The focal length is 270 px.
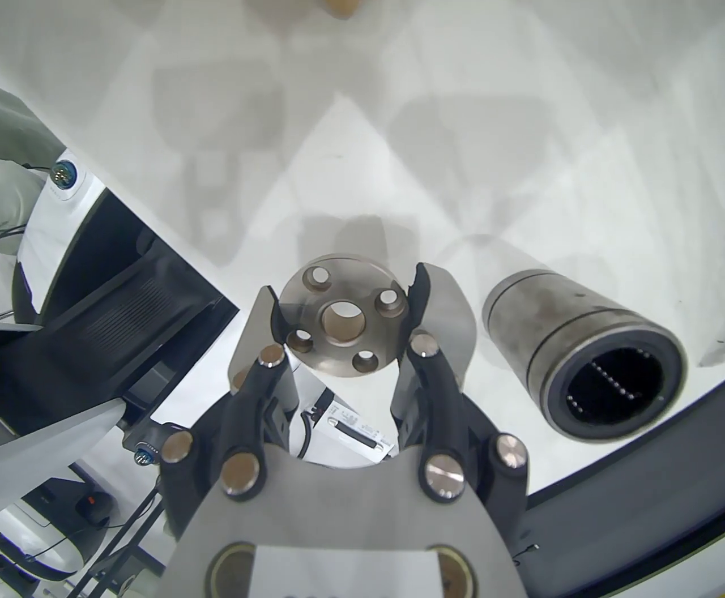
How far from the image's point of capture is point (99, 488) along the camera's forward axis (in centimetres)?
115.2

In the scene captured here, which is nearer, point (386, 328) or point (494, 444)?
point (494, 444)

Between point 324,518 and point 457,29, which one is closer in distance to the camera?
point 324,518

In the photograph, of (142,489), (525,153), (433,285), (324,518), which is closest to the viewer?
(324,518)

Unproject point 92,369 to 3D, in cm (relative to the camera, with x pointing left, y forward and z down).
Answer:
(44.5, 44.3, 13.6)

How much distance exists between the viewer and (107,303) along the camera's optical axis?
0.480 meters

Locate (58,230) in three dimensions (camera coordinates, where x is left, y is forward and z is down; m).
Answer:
(0.511, 0.438, -0.105)

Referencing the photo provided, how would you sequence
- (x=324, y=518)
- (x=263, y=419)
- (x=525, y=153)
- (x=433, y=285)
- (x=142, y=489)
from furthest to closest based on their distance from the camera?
(x=142, y=489) > (x=525, y=153) > (x=433, y=285) > (x=263, y=419) > (x=324, y=518)

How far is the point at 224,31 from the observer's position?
5.10 inches

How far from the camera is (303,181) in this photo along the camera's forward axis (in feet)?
0.489

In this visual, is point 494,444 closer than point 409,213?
Yes

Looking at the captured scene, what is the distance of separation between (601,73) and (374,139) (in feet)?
0.368

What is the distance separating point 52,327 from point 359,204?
1.985ft

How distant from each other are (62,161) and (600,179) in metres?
0.661

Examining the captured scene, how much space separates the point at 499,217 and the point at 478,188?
0.063ft

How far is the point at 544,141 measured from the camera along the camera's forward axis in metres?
0.123

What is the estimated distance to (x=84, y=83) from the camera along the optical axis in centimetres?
14.7

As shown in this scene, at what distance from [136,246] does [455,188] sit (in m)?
0.635

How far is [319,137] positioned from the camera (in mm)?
141

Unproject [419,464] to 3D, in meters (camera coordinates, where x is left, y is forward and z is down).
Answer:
(-0.016, 0.059, 0.039)

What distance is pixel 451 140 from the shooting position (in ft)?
0.429

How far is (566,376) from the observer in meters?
0.089

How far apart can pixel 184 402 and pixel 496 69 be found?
0.638 metres
